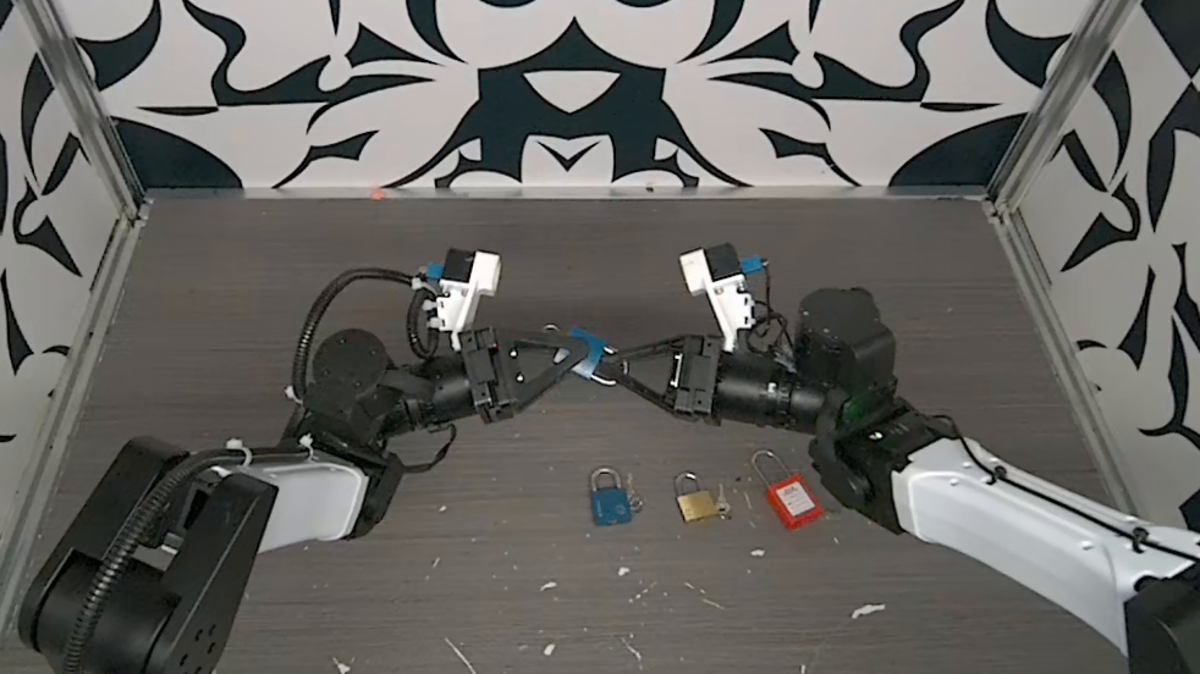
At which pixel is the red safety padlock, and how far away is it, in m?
(792, 510), 0.936 m
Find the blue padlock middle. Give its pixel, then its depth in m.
(612, 504), 0.950 m
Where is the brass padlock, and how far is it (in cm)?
(694, 502), 96.5 cm
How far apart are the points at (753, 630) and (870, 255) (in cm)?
55.8
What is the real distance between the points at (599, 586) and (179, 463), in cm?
49.2
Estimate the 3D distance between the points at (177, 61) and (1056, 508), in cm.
102.3
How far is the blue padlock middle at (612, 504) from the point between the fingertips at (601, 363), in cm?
23.3
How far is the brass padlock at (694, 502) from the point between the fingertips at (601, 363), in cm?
26.7
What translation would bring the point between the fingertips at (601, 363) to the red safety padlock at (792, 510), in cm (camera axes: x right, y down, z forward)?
20.5, 16.1, 15.4
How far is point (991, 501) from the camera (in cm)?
56.8
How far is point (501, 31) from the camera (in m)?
1.100
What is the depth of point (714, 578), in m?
0.919
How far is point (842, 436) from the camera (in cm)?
68.5
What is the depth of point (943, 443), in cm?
63.5
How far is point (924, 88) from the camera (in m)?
1.166
